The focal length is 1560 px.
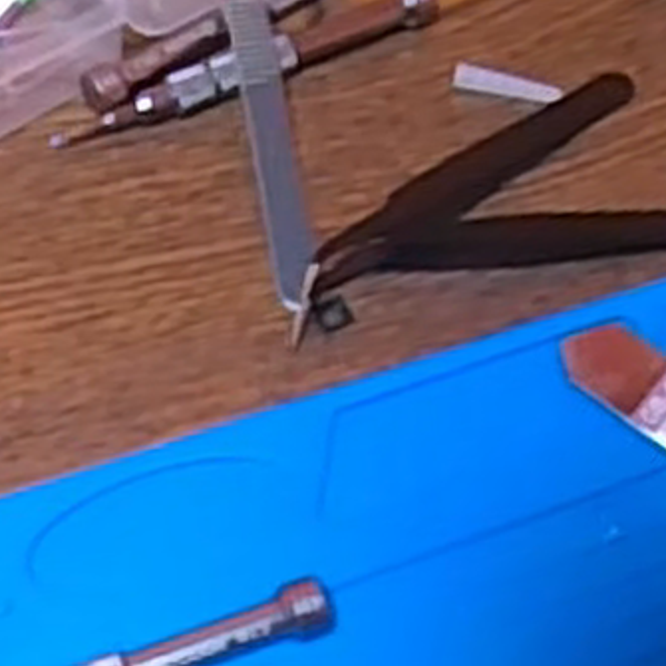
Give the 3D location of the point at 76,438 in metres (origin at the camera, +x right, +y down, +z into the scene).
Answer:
(-0.055, 0.023, 0.334)

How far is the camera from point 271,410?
0.34 metres

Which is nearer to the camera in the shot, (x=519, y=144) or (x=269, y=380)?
(x=269, y=380)

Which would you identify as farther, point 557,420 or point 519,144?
point 519,144

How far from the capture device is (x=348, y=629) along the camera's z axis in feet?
1.04

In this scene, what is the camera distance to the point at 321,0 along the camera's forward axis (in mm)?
403

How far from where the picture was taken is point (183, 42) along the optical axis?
0.38 m

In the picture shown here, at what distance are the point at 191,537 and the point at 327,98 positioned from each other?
0.411 feet

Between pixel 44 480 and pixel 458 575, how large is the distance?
8.8 centimetres

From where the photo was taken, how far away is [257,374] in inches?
13.61

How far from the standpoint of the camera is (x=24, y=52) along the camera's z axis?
38.4cm

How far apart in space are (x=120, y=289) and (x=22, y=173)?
4.0cm

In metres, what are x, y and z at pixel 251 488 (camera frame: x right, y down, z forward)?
(-0.017, 0.032, 0.328)

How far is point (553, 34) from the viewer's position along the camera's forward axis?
1.349 ft

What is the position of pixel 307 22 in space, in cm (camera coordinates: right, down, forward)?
(-0.7, -8.0, 40.2)

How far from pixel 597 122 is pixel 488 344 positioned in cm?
7.5

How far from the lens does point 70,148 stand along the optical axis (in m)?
0.37

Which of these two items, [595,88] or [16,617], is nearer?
[16,617]

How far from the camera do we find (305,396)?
1.128ft

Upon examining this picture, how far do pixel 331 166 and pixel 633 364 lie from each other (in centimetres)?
8.6

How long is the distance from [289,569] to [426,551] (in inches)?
1.14

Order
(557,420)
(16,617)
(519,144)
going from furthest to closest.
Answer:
(519,144)
(557,420)
(16,617)

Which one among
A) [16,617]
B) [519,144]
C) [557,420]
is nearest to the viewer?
[16,617]
